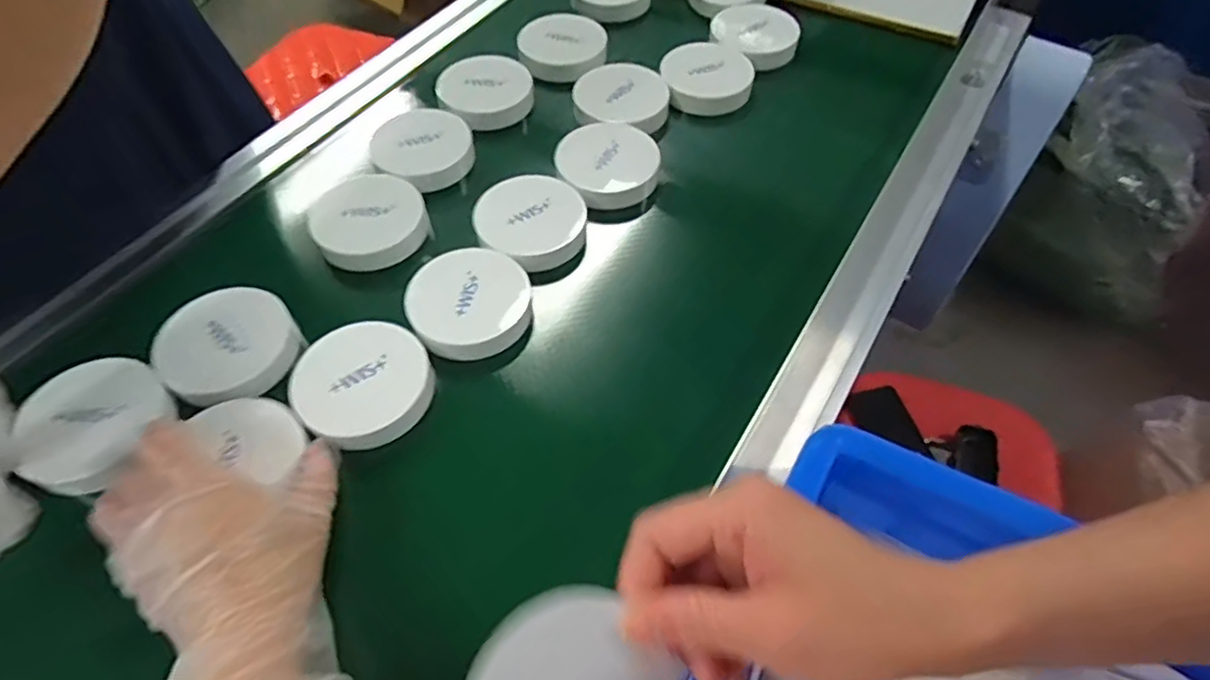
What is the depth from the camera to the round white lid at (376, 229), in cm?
46.0
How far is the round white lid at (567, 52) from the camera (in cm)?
56.7
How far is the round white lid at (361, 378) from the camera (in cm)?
38.2
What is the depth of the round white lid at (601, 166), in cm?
49.0
